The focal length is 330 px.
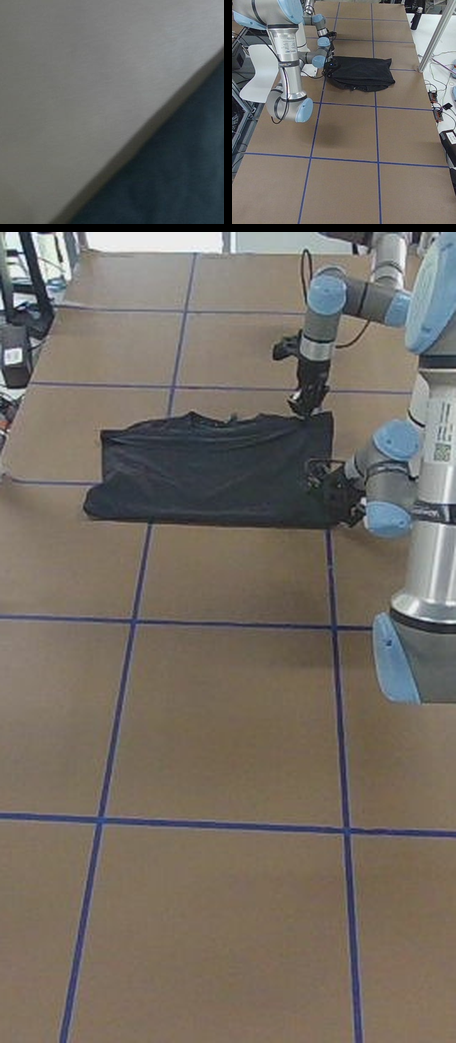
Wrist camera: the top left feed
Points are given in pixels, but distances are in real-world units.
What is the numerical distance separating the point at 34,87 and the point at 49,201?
0.06m

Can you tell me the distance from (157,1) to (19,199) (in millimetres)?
130

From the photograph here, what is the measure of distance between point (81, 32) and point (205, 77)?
0.287 ft

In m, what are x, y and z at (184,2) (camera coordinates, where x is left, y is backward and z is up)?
(-0.044, -0.197, 0.066)

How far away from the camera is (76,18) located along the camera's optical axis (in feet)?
0.55

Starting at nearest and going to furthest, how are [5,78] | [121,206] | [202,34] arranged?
[5,78] < [121,206] < [202,34]

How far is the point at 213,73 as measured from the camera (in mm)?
211

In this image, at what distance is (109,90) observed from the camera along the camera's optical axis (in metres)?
0.18

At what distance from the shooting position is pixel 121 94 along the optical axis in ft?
0.60

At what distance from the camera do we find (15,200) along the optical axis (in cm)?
16.1

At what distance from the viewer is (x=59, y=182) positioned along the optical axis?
0.17 meters

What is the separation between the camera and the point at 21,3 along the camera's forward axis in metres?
0.15

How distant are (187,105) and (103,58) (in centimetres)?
6.2

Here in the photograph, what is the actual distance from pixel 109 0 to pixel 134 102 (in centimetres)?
5.7

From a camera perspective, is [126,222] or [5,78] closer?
[5,78]

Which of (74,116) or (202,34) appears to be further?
(202,34)

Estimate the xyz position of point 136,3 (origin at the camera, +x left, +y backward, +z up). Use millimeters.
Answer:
(-13, -182, 60)

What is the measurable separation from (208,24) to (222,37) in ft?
0.05

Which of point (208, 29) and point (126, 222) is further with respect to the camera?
point (208, 29)

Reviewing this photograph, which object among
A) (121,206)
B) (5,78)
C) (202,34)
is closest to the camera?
(5,78)

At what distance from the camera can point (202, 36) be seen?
20.6 cm

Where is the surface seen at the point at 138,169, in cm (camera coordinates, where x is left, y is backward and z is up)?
(-1.6, -18.9, -3.3)

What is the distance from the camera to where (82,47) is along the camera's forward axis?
0.17 meters
